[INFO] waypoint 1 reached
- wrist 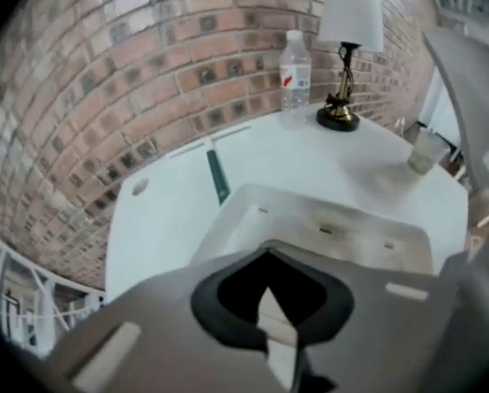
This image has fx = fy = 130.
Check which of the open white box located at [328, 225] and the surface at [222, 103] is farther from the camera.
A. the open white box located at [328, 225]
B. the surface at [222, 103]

B

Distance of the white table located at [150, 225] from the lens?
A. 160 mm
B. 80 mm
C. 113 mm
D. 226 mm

D

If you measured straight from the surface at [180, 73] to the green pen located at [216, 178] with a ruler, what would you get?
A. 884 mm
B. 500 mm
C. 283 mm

C

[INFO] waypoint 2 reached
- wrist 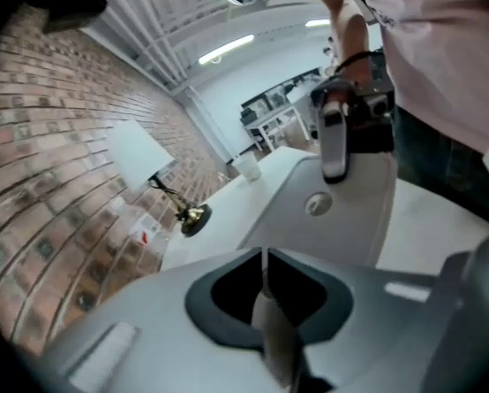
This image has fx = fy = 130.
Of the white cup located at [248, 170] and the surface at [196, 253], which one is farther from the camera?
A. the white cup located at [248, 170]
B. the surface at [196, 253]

A

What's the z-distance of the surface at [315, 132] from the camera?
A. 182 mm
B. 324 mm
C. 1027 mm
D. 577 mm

A

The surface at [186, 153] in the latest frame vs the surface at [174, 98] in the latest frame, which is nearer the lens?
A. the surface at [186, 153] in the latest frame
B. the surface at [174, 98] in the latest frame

A

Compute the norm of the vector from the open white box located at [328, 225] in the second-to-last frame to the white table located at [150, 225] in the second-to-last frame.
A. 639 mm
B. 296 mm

B

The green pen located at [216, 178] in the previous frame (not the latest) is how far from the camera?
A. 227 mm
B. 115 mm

A

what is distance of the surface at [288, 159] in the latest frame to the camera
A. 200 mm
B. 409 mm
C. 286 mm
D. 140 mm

B

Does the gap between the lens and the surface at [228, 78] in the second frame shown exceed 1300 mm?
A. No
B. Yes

B

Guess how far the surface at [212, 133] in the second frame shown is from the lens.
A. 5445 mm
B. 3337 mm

B

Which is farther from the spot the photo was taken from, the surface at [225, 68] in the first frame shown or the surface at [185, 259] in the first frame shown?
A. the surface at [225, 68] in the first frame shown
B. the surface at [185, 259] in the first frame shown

A

